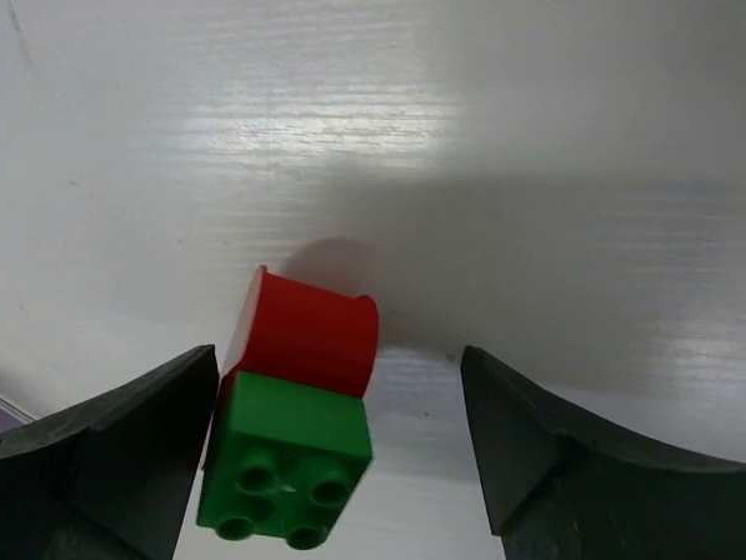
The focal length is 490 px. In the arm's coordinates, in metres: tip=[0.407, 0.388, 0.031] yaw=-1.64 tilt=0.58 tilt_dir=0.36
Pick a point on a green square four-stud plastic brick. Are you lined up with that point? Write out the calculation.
Green square four-stud plastic brick: at (289, 456)
Going straight down, the gripper lands at: (337, 359)
Gap right in the picture ≈ 0.006 m (as if seen from straight overhead; perspective puts the point's pixel left of the landing spot)
Gap up in the picture ≈ 0.004 m
Picture right, in the arm's axes = (cos(yaw), sin(yaw)) = (cos(-1.64), sin(-1.64)) = (-0.069, -0.998)
Picture up, in the arm's axes = (-sin(yaw), cos(yaw)) = (0.998, -0.069)
Move = gap right × picture right + gap up × picture up = 0.006 × (-0.069, -0.998) + 0.004 × (0.998, -0.069) = (0.004, -0.006) m
New position = tip + move = (0.407, 0.388) + (0.004, -0.006) = (0.411, 0.382) m
Length of the move = √(0.004² + (-0.006)²) = 0.007 m
Lined up (within 0.02 m)? 0.007 < 0.02, so yes
